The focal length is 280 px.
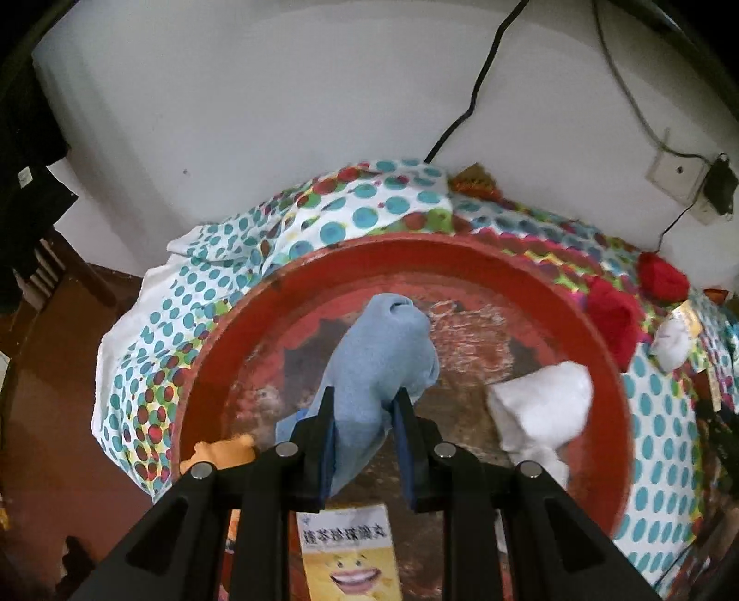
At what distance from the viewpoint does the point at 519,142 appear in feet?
0.794

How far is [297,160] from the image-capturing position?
35.4cm

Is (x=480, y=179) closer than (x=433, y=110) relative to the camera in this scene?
No

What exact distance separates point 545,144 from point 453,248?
0.197m

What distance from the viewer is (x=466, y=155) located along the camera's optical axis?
0.928 ft

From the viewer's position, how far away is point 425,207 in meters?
0.258

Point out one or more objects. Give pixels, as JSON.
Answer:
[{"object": "blue sock", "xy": [379, 365]}, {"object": "red round tray", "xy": [610, 370]}]

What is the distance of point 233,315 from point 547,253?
0.307 m

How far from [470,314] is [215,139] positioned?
44.6 cm

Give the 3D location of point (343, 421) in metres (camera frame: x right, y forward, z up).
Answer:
(-0.008, 0.102, -0.039)

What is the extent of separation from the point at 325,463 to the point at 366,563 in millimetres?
93

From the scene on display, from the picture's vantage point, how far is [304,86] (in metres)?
0.253

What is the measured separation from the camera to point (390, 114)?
0.267m

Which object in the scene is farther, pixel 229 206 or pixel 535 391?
pixel 229 206

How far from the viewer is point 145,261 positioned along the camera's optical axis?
78.3cm

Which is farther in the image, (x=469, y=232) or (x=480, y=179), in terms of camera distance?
(x=480, y=179)

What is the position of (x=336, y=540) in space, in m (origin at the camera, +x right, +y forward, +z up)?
(-0.015, 0.118, -0.119)

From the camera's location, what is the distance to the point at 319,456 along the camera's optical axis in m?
0.075
